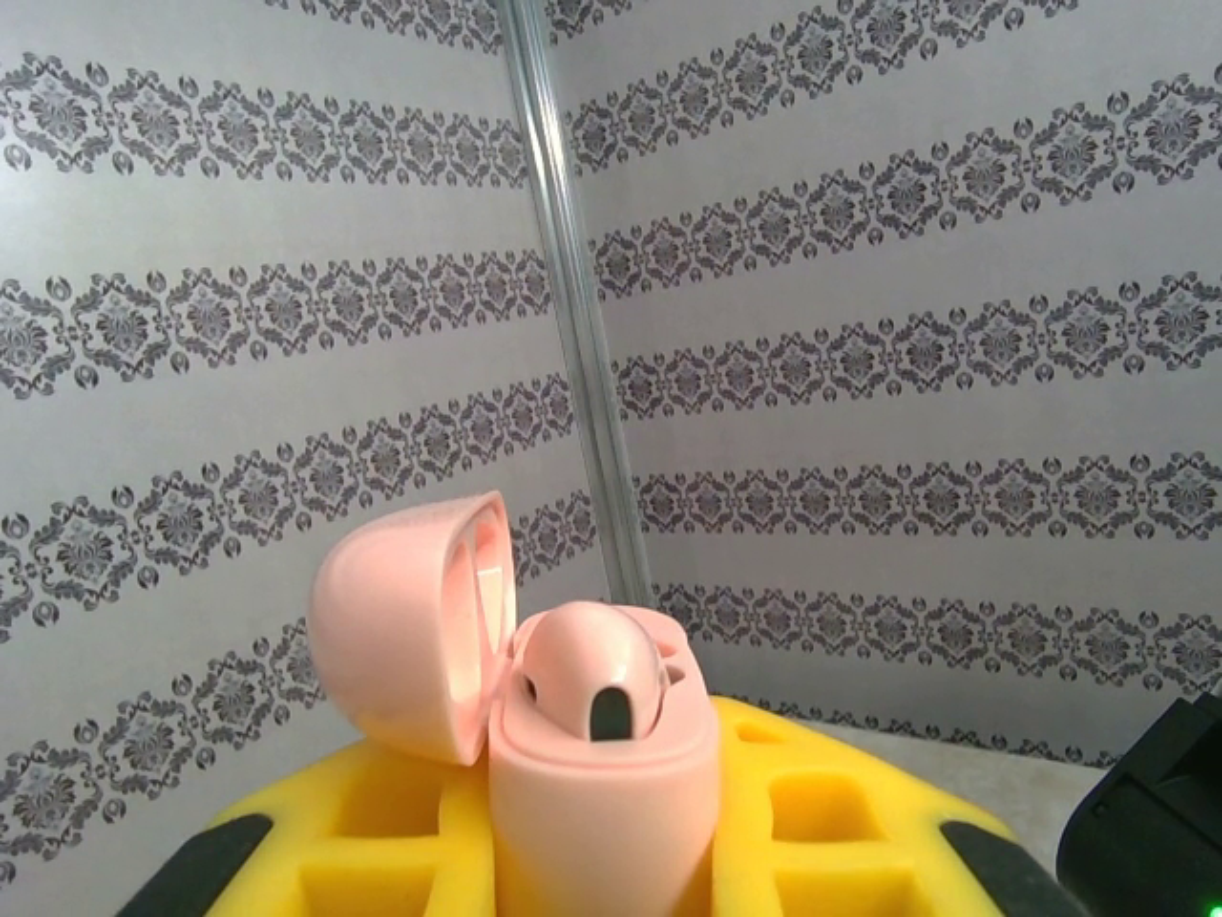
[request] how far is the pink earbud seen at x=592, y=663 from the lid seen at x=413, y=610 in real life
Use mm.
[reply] 16 mm
